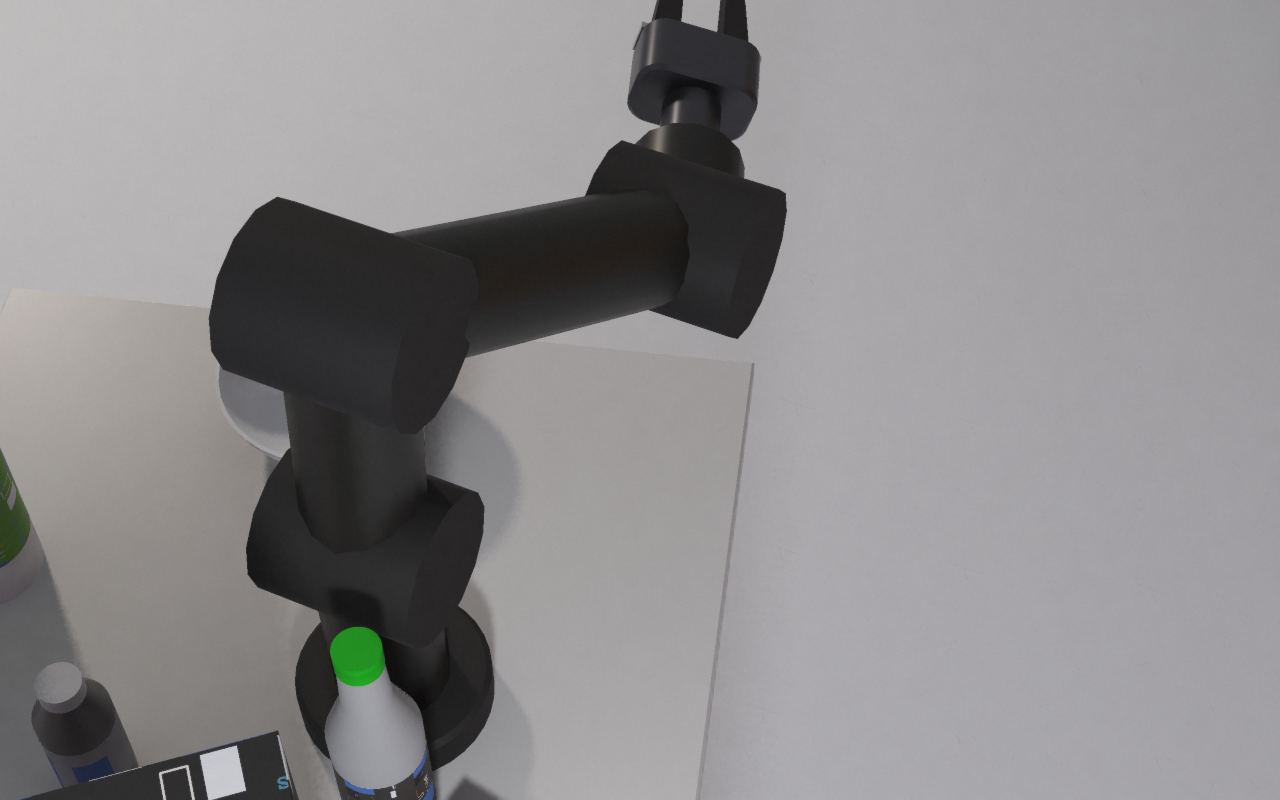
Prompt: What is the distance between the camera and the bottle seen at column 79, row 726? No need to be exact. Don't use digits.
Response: one hundred twenty-nine centimetres

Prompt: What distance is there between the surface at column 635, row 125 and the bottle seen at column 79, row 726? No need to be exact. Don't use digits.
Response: one hundred fifty-six centimetres

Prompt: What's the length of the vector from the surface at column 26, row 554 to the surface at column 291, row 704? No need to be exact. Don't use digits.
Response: twenty-two centimetres

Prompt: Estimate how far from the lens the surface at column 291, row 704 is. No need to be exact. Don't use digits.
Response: one hundred forty-one centimetres

